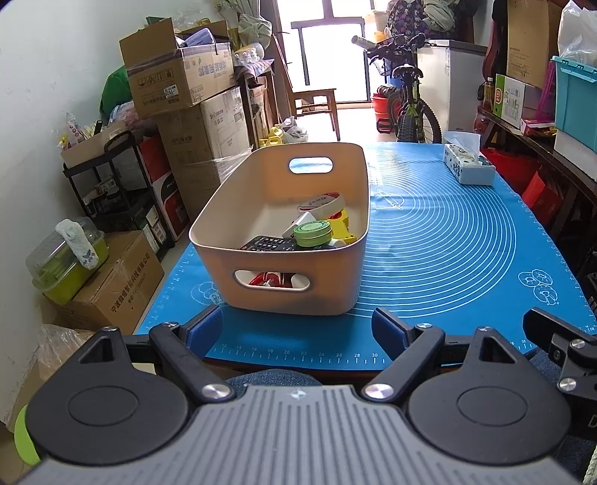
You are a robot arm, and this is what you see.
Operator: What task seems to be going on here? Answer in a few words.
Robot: Sorting items in a basket
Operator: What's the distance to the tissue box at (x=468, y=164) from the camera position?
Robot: approximately 0.498m
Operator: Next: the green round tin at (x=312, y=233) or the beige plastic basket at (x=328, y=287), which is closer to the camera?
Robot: the beige plastic basket
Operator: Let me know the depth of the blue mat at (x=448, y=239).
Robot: approximately 0.403m
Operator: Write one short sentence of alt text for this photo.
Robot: A beige basket of small items sits on a table with a blue mat in a cluttered room.
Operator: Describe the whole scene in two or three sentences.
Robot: A beige plastic basket holding assorted small items, including rolls of tape, stands on a blue mat with white markings, with a tissue box farther back. Cardboard boxes are stacked on the left, and a bicycle is parked near a bright doorway or window in the background. Dark gripper parts fill the bottom of the view.
